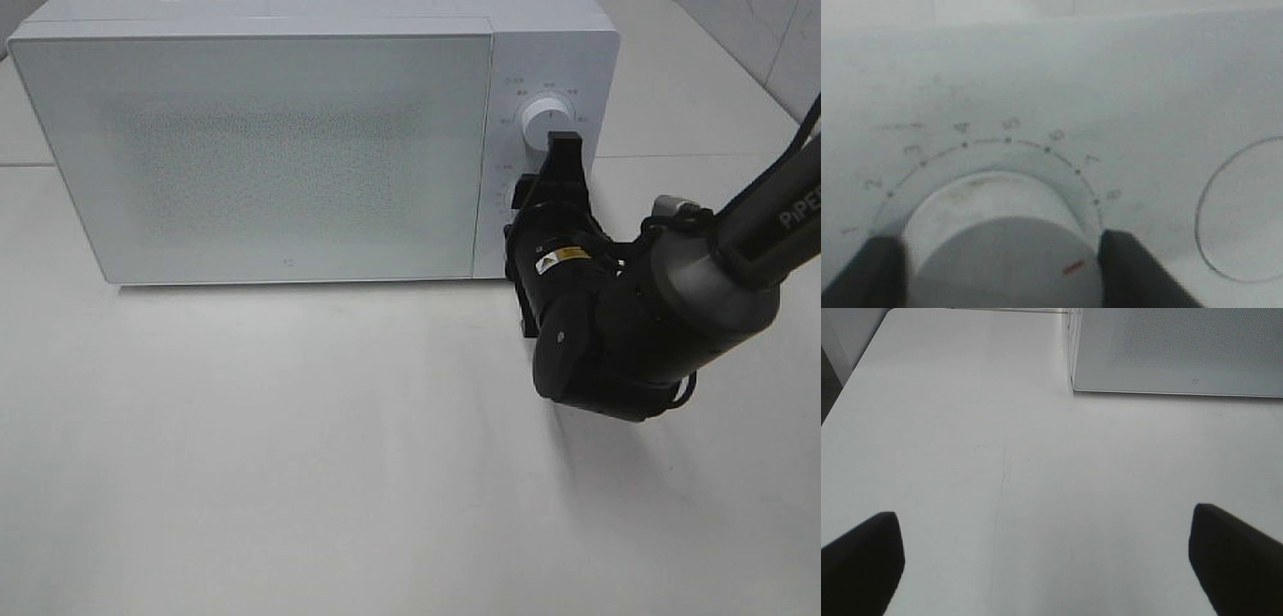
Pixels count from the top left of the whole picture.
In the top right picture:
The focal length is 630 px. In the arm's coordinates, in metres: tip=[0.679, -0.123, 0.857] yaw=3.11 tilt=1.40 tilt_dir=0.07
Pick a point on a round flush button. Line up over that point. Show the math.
Round flush button: at (1265, 206)
Going straight down, the gripper lands at: (992, 283)
Offset right in the image: about -0.011 m, after correcting for the viewing angle (in raw pixels, the point is right of the landing spot)
Offset up in the image: about 0.004 m
Image right, in the arm's axes = (cos(yaw), sin(yaw)) = (cos(3.11), sin(3.11)) = (-1.000, 0.032)
Image up, in the arm's axes = (-sin(yaw), cos(yaw)) = (-0.032, -1.000)
Move = offset right * image right + offset up * image up = -0.011 * (-1.000, 0.032) + 0.004 * (-0.032, -1.000) = (0.011, -0.004) m
Goal = tip + move = (0.679, -0.123) + (0.011, -0.004) = (0.690, -0.127) m
Length of the move = sqrt(0.011^2 + (-0.004)^2) = 0.012 m
Lined up before moving (within 0.02 m)? 0.012 < 0.02, so yes
